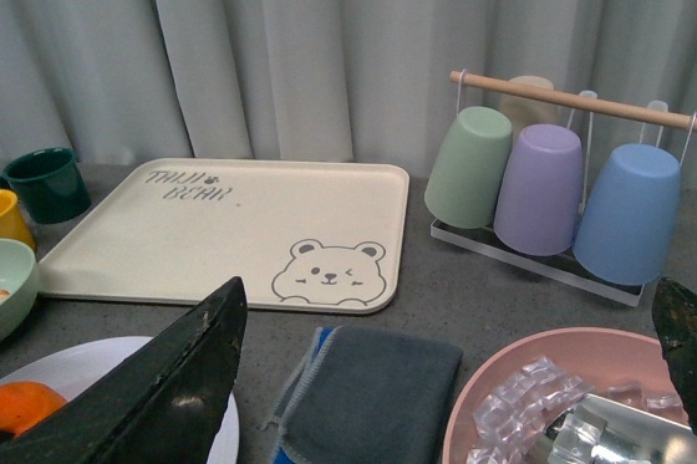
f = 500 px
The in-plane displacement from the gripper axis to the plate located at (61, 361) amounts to 0.291 m to the left and 0.269 m down.
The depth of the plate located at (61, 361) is 0.412 m.
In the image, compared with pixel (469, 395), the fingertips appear higher.
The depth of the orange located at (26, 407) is 0.337 m.
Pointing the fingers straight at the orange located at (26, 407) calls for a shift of 0.263 m to the left and 0.235 m down.
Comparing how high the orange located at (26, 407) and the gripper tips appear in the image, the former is lower.
